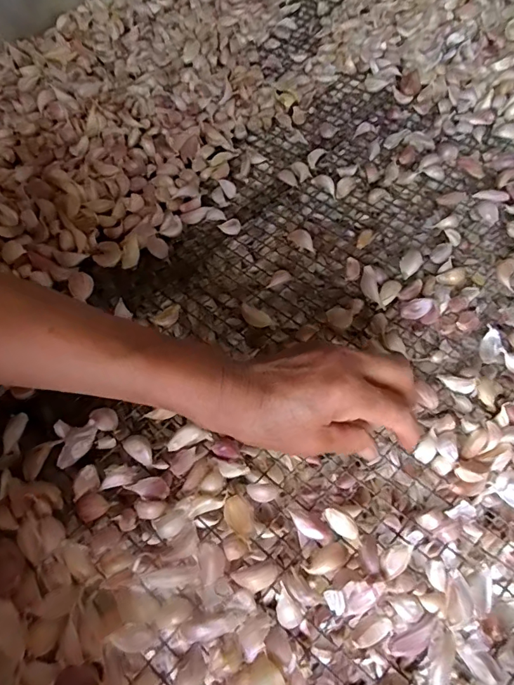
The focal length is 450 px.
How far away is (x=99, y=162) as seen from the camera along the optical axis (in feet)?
1.554

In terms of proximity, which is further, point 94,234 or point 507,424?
point 94,234

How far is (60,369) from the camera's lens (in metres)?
0.260

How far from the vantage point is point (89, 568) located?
290 mm

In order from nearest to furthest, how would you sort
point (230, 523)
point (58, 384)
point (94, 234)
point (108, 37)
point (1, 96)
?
point (58, 384)
point (230, 523)
point (94, 234)
point (1, 96)
point (108, 37)

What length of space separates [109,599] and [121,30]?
24.97 inches

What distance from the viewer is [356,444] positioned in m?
0.301

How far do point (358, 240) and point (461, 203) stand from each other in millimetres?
116

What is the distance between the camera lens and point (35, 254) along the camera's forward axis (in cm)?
41.8

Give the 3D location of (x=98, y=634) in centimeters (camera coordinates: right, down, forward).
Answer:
(-9.7, 17.8, 27.2)

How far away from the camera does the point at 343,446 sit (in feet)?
0.965

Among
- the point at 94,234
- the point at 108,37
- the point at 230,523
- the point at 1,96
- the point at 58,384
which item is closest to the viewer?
the point at 58,384

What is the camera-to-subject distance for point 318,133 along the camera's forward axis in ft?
1.669

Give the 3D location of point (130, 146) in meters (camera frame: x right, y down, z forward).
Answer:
(-0.139, -0.215, 0.490)

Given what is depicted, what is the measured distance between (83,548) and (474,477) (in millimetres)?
267

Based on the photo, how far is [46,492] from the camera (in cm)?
30.9

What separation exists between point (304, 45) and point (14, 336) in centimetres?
54.6

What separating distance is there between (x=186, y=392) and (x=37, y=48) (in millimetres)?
513

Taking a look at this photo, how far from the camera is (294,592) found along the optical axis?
0.278 metres

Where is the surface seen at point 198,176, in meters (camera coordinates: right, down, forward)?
(-0.064, -0.181, 0.485)

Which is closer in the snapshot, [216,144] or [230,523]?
[230,523]

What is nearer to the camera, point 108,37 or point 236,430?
point 236,430

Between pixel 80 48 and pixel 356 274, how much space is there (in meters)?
0.443
